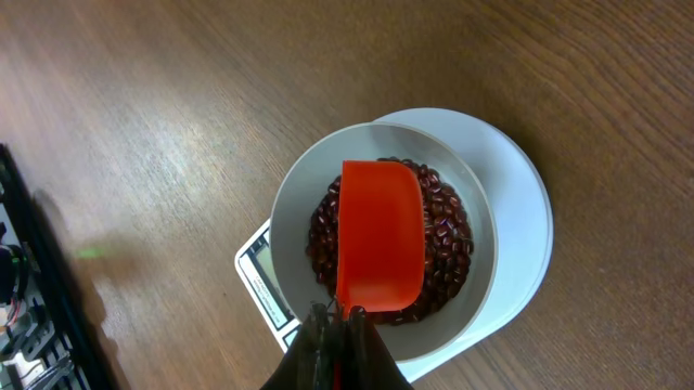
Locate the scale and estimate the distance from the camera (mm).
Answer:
[528,218], 188 mm

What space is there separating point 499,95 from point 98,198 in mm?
427

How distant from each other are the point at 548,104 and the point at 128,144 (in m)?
0.401

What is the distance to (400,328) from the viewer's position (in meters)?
0.195

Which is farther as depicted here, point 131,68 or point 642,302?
point 131,68

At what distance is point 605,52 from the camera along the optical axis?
212mm

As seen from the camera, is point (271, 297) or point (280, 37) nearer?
point (271, 297)

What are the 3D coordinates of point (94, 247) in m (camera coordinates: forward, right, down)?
(0.400, -0.286, 0.061)

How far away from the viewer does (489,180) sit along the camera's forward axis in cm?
19.5

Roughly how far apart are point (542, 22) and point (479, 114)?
69mm

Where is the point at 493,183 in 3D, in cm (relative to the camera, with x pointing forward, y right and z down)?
(19.4, 8.3, -0.6)

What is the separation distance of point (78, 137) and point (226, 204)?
248 millimetres

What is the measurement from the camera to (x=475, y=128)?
0.664 feet

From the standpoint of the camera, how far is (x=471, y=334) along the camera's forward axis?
202mm

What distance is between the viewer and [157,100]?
14.52 inches

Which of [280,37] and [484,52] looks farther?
[280,37]

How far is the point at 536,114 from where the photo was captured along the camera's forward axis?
22.5 centimetres

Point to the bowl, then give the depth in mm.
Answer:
[284,221], 203 mm

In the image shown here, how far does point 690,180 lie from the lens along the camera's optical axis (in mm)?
193
